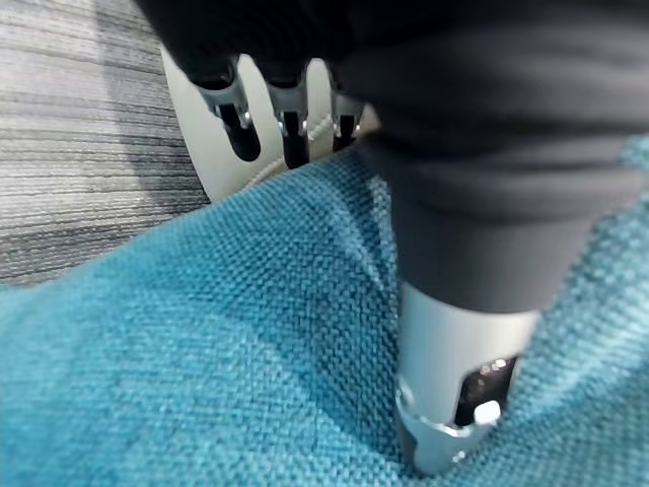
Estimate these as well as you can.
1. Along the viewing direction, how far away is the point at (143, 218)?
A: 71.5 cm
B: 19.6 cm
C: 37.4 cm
C: 37.4 cm
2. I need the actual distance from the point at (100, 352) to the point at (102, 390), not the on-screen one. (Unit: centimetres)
1.1 cm
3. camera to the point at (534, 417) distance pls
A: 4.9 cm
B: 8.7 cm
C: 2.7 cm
B: 8.7 cm
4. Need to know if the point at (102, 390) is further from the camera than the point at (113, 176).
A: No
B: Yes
A: No
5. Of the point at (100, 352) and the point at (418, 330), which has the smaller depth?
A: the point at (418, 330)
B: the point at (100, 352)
A: the point at (418, 330)
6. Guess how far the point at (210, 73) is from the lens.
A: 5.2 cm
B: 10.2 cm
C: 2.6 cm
B: 10.2 cm
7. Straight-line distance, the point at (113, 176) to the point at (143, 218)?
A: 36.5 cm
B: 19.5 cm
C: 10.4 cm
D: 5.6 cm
D: 5.6 cm
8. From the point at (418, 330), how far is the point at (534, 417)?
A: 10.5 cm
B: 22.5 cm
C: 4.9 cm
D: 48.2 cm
C: 4.9 cm
